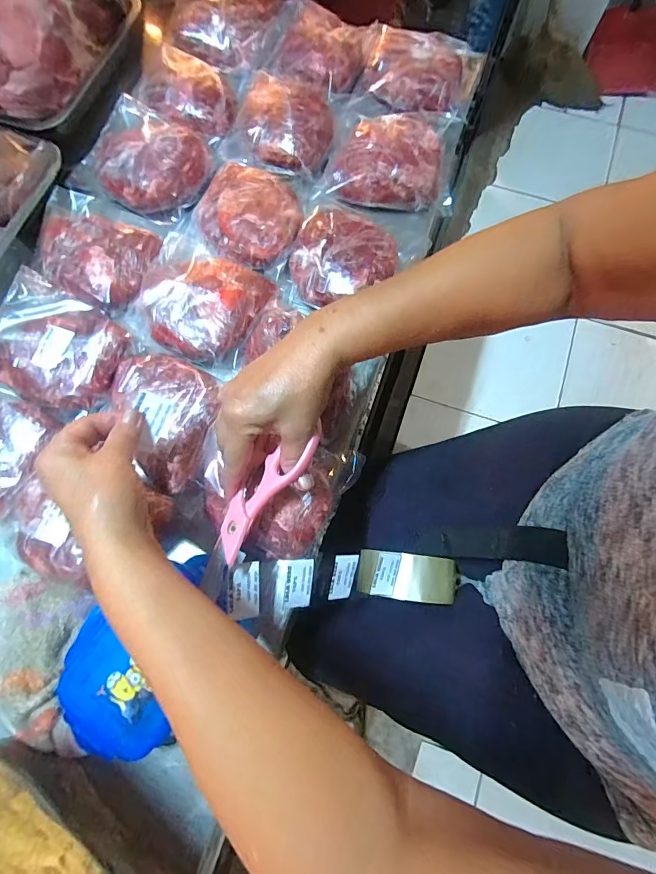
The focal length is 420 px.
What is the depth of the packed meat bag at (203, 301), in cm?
45.7
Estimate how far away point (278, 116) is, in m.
0.49
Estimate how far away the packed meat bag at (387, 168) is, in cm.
51.6
